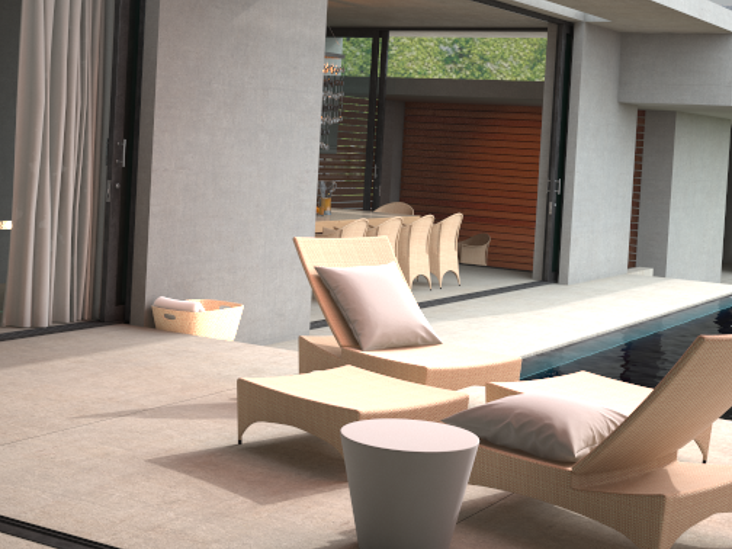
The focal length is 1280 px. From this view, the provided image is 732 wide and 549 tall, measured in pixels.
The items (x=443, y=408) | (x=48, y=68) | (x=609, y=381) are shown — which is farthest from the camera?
(x=48, y=68)

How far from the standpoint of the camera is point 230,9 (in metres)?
9.38

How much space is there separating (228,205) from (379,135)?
8.78 m

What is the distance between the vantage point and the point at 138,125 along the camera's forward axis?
8847 mm

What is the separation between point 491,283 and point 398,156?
23.0 feet

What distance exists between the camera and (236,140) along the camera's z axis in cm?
962

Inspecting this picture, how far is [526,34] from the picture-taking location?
18.0m

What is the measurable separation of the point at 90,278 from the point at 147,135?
1072 millimetres

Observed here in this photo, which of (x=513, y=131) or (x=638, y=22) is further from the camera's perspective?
(x=513, y=131)

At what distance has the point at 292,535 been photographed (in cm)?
454

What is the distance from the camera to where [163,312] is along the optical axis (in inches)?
346

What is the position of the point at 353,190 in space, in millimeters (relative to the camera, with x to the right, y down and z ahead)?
(-180, -1206, 18429)

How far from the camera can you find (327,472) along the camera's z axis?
17.7 feet

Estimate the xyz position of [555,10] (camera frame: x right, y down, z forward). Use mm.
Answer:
(2213, -3080, 14892)

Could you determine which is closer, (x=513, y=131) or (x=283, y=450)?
(x=283, y=450)

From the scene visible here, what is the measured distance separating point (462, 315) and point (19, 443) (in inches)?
298

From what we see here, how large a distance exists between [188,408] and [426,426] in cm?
215

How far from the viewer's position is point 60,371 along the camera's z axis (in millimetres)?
7185

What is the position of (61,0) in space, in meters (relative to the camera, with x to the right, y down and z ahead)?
(-2.03, -1.82, 8.40)

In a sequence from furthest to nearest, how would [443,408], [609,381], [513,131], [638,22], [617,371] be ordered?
[513,131]
[638,22]
[617,371]
[609,381]
[443,408]

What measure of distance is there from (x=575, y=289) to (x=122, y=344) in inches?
336

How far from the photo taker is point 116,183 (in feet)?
28.8
